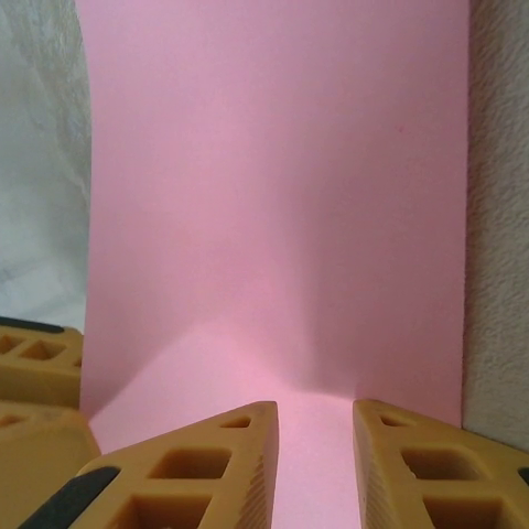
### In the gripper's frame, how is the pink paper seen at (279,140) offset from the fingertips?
left: 0.7 cm / up: 5.7 cm / forward: 0.8 cm

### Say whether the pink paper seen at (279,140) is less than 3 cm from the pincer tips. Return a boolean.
false

